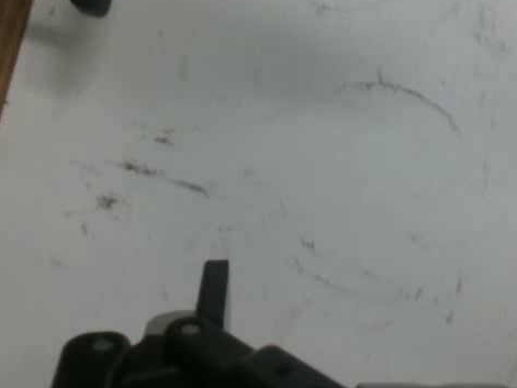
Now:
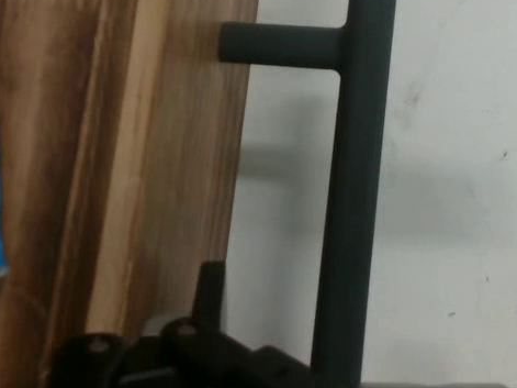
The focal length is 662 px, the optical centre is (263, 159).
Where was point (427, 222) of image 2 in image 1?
out of view
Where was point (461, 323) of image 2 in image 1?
out of view
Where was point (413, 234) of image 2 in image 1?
out of view
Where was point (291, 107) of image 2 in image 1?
out of view
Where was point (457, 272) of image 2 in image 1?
out of view
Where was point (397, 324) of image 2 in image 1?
out of view
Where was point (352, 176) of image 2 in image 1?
out of view
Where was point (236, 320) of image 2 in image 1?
out of view
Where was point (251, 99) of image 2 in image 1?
out of view
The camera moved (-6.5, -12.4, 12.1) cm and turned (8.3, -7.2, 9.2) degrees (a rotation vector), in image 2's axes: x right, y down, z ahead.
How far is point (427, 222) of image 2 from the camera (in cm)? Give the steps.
In image 1: out of view, so can't triangulate
Estimated depth ≈ 26.7 cm
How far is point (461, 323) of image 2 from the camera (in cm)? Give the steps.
In image 1: out of view, so can't triangulate
Estimated depth ≈ 25.8 cm
